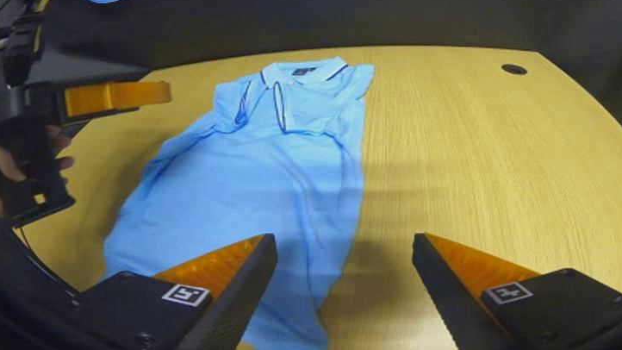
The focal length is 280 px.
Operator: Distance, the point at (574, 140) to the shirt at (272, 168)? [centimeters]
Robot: 47 cm.
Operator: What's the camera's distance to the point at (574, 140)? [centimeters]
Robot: 28 cm.
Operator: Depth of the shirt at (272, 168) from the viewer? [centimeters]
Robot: 36 cm.
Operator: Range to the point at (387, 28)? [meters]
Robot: 0.55 m.
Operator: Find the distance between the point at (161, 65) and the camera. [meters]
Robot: 0.70 m.
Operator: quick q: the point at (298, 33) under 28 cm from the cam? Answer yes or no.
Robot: No.
